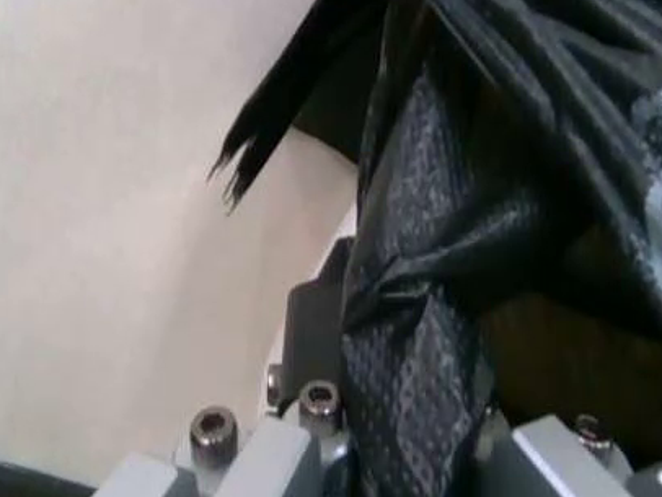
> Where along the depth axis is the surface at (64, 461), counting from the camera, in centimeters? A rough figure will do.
46 cm
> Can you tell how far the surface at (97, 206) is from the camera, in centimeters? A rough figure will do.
33 cm
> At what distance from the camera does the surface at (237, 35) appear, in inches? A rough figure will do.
11 in
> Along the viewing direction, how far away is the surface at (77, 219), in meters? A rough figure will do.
0.33 m
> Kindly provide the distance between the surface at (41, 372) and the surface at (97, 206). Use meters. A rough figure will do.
0.14 m
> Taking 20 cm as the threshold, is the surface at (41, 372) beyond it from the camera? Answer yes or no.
yes
